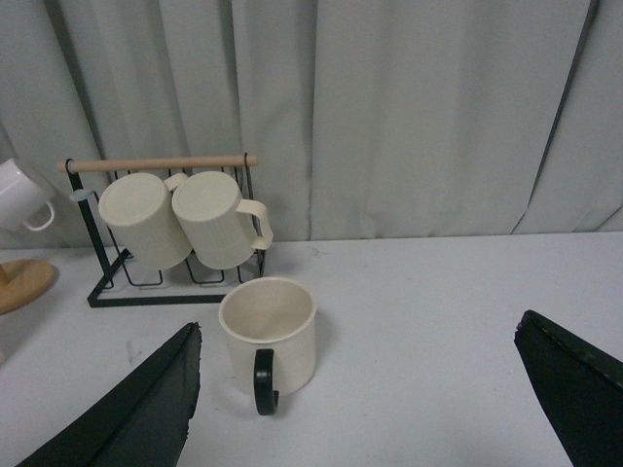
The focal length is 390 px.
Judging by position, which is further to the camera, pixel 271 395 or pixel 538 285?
pixel 538 285

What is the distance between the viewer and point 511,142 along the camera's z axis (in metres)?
0.524

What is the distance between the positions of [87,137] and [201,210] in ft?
0.786

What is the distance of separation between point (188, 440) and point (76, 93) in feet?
1.443

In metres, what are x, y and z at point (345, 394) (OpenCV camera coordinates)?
(0.033, 0.156, 0.386)

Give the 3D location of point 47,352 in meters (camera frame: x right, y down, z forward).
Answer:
(-0.303, 0.131, 0.440)

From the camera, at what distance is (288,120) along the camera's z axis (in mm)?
505

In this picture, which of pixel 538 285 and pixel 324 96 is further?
pixel 538 285

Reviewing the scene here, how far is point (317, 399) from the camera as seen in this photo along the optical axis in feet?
1.251

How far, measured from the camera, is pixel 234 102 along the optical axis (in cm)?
48.7

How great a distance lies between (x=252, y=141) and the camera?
508mm

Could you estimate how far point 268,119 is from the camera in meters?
0.498

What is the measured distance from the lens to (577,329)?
1.491ft

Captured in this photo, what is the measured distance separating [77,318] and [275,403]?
12.29 inches

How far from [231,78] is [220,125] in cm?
6.2

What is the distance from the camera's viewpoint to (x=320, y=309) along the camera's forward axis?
0.496m

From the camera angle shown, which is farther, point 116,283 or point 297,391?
point 116,283
